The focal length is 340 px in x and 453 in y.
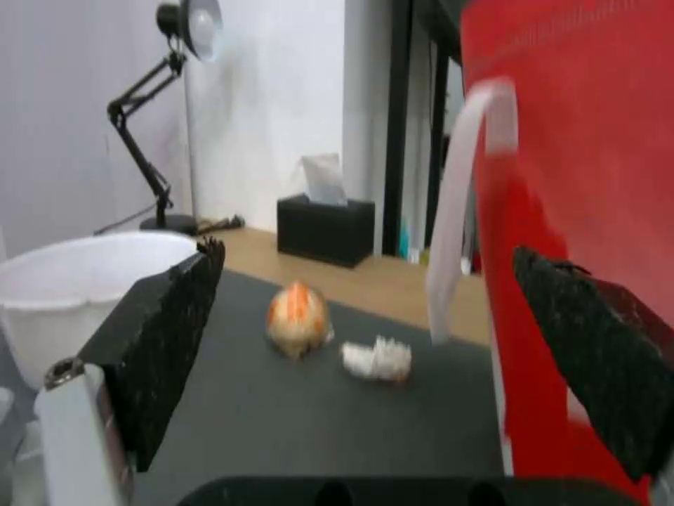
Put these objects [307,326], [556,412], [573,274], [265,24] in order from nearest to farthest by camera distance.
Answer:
[573,274] < [556,412] < [307,326] < [265,24]

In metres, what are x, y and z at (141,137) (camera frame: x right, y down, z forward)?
(-0.623, -0.273, 1.079)

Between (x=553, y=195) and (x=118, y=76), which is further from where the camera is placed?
(x=118, y=76)

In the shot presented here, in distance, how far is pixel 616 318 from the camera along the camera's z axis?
7.8cm

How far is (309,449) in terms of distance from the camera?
1.039ft

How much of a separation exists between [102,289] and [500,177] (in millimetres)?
533

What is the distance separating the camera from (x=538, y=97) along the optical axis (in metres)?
0.146

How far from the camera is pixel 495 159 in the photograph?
6.53 inches

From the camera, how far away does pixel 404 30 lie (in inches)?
32.76

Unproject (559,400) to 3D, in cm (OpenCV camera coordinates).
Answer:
(9.0, 4.5, 13.8)

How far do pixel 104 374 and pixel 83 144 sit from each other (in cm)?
127.9

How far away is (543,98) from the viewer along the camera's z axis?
0.144 meters

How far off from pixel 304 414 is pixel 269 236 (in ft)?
1.917

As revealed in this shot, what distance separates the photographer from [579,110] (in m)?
0.130

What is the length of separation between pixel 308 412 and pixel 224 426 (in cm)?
8.4

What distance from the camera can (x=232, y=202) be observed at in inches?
40.50

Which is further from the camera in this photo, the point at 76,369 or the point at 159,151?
the point at 159,151

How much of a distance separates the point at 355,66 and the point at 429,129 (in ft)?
2.208

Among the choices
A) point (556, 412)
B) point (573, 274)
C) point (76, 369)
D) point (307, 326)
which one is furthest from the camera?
point (307, 326)

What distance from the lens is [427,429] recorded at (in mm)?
342

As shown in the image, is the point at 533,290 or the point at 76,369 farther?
the point at 533,290

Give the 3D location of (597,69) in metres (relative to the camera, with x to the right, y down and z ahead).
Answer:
(0.094, -0.050, 0.123)

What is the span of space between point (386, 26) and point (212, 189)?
2.068ft
